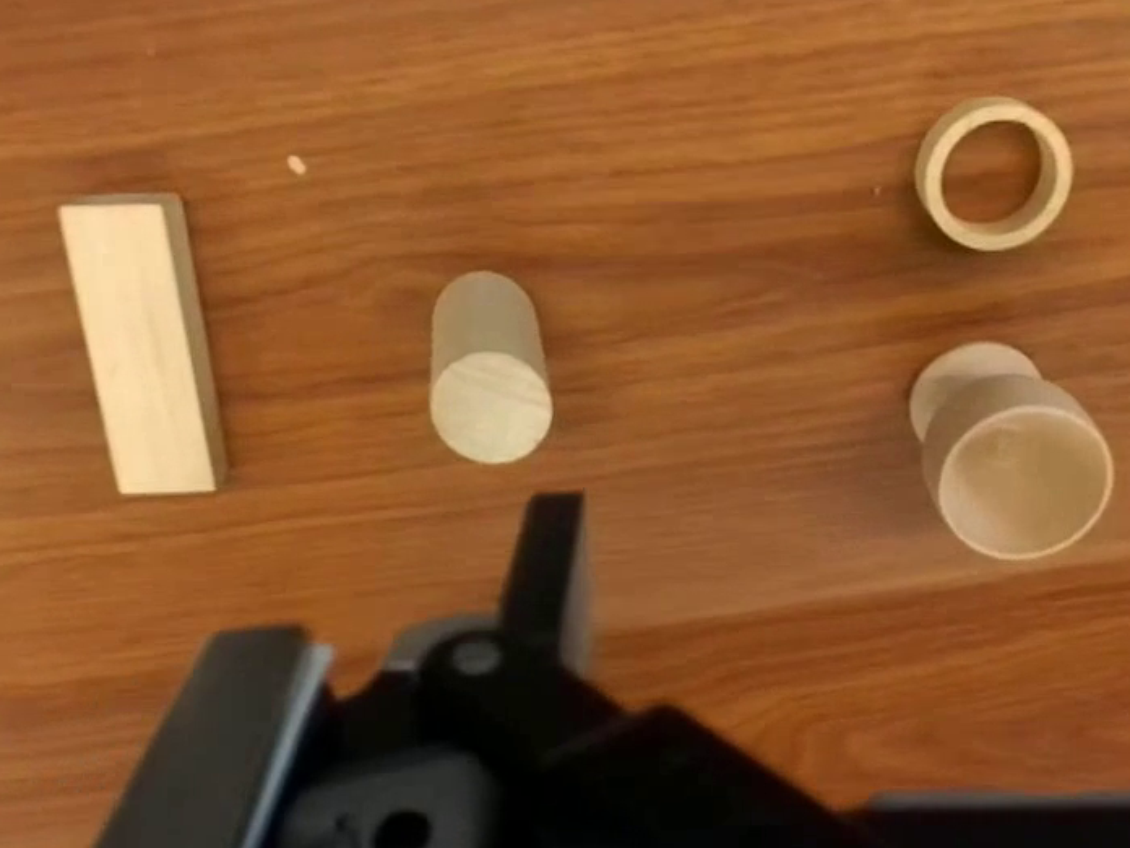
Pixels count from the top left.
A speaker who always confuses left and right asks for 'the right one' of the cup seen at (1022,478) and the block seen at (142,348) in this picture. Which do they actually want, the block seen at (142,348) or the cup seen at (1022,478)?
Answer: the block
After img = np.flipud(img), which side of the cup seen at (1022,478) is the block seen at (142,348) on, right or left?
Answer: left
